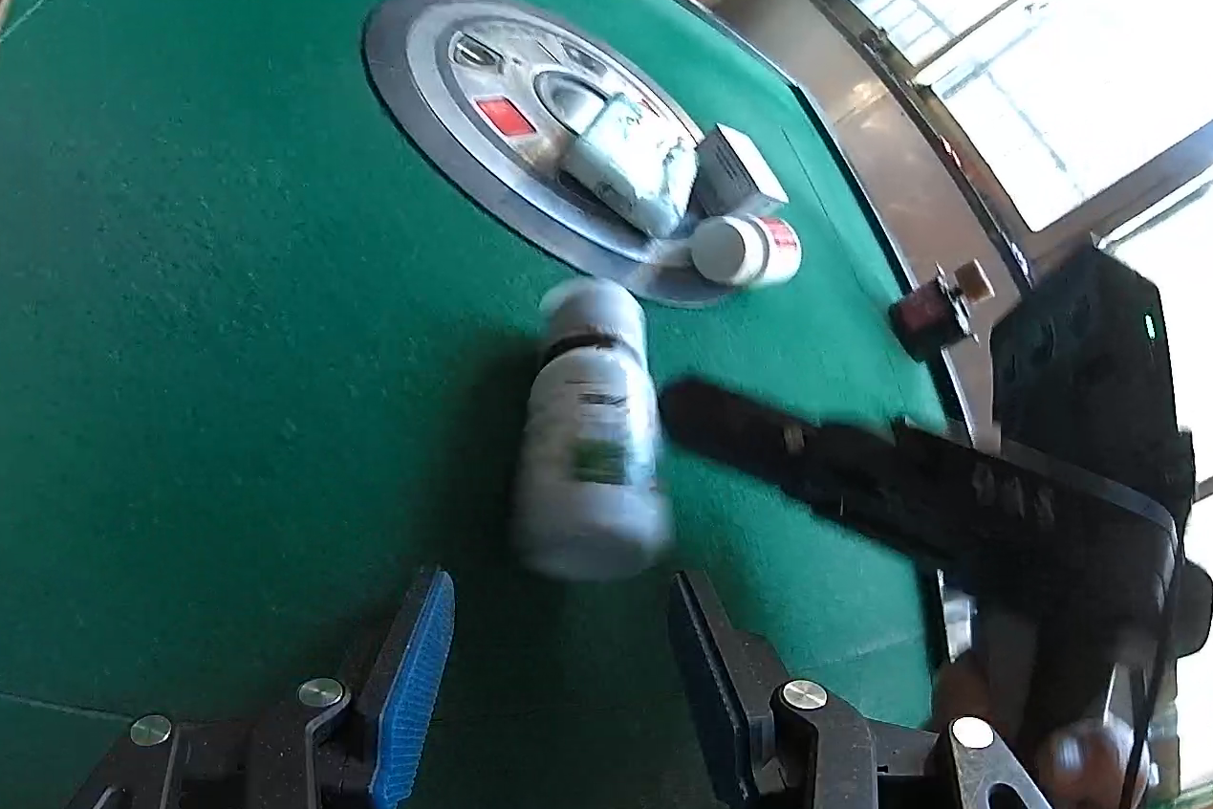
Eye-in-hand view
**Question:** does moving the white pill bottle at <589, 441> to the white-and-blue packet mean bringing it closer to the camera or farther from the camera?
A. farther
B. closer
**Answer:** A

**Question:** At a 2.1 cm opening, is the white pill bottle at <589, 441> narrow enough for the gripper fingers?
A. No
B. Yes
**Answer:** A

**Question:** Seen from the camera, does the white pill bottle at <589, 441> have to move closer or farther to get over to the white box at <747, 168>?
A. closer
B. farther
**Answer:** B

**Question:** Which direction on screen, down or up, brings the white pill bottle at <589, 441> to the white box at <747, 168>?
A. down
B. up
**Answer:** B

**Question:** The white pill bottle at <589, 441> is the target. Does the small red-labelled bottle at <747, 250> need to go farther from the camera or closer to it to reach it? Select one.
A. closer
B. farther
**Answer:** A

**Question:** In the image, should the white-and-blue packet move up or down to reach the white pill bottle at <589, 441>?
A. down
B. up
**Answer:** A

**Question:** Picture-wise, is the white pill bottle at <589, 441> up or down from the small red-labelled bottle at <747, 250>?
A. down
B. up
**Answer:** A

